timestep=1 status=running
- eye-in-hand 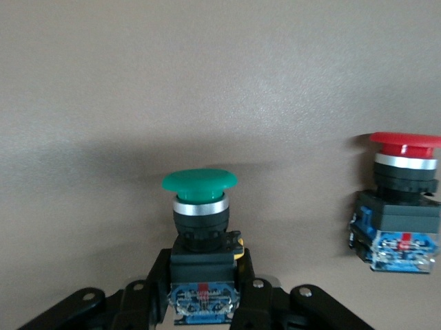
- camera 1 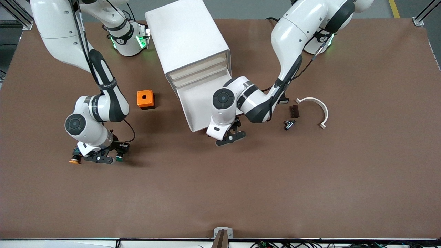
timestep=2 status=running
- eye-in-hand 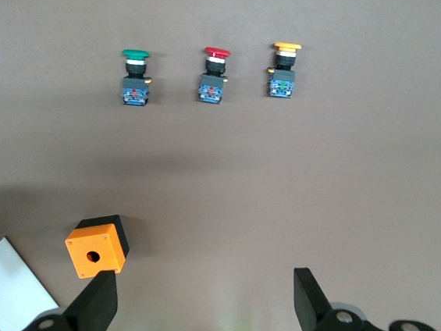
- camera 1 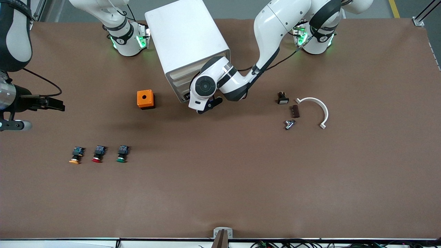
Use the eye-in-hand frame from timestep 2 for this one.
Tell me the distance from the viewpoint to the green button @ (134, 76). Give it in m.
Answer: 0.442 m
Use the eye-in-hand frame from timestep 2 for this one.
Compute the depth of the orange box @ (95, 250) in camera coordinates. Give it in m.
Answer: 0.490 m
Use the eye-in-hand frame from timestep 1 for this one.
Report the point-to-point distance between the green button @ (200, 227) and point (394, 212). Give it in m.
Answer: 0.104 m
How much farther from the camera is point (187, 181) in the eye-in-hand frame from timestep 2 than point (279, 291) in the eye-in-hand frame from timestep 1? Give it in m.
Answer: 0.402 m
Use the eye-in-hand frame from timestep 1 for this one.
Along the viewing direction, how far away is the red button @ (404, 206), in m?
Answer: 0.141 m
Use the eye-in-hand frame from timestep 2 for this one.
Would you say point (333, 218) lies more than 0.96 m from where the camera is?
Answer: no
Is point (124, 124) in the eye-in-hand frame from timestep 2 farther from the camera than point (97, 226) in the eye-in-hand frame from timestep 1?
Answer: yes
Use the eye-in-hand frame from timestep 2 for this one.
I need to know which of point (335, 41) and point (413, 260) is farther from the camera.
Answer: point (413, 260)
